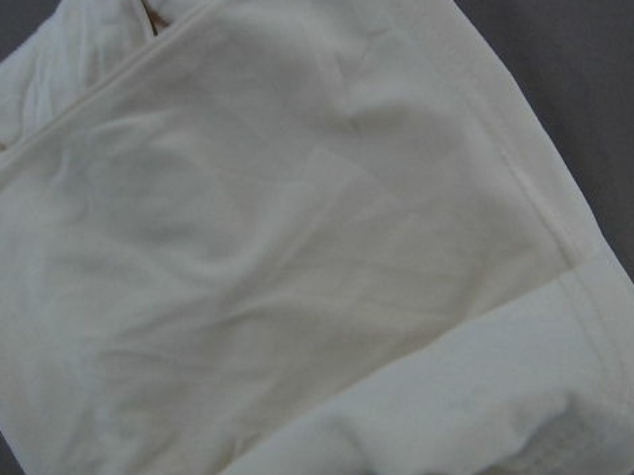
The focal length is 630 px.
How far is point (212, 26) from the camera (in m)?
0.261
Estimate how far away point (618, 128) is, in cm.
25.5
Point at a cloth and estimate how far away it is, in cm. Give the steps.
Pixel: (261, 243)
Edges: (0, 426), (531, 114)
Apparent size = sqrt((531 - 0)^2 + (426 - 114)^2) = 616 px
Real size: about 28.7 cm
Depth = focal length * real size / apparent size = 630 * 28.7 / 616 = 29.4 cm
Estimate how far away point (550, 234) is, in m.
0.249
